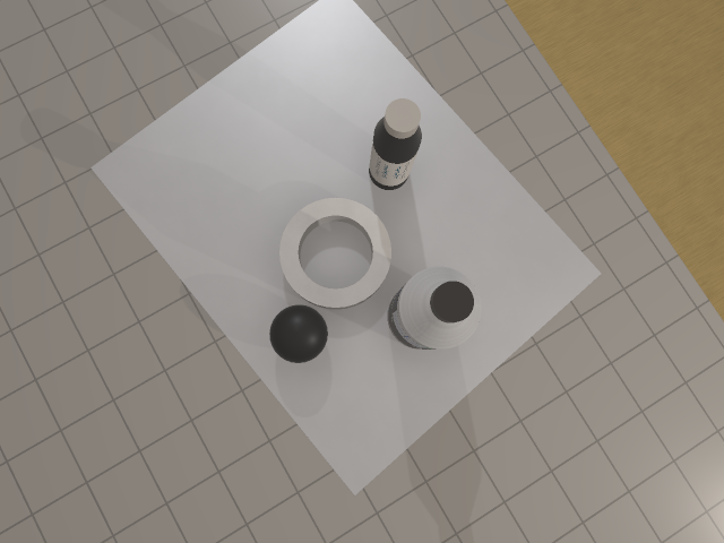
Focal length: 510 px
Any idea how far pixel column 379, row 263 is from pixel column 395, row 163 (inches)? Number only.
4.0

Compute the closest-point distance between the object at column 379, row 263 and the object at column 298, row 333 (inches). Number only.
0.2

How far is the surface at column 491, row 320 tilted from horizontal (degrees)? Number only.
0

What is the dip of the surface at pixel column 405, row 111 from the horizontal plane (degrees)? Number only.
0

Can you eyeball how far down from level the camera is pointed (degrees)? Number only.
81

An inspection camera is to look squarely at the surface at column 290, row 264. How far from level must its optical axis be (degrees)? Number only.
90

